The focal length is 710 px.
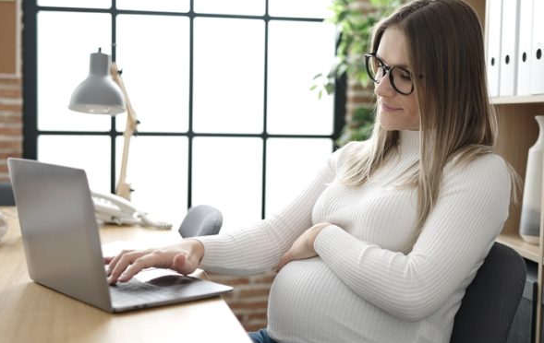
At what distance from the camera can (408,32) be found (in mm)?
1555

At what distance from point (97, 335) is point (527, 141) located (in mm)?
2072

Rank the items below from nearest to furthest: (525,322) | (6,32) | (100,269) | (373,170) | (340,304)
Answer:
(100,269), (340,304), (373,170), (525,322), (6,32)

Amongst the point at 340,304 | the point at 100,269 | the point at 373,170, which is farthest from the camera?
the point at 373,170

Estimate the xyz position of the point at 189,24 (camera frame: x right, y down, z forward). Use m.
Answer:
(-0.42, -0.76, 3.66)

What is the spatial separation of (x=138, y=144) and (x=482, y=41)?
2412mm

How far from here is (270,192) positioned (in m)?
3.84

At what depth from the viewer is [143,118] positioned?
12.0 feet

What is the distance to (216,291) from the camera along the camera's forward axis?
133 cm

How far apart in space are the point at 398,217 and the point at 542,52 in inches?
42.2

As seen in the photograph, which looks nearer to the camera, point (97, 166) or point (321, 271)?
point (321, 271)

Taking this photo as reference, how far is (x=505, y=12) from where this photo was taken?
2.51 m

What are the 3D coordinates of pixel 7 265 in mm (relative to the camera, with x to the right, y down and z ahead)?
(-612, 217, 1646)

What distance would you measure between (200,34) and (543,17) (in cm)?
190

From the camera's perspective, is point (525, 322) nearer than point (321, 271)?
No

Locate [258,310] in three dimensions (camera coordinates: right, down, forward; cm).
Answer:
(-7, 72, 367)

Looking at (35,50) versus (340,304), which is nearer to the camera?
(340,304)

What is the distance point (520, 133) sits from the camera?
2.71m

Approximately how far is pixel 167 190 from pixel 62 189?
2.51 meters

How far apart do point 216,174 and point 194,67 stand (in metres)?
0.57

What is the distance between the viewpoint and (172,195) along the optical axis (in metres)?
3.74

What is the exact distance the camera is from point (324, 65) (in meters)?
3.82

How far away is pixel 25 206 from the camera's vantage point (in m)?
1.42
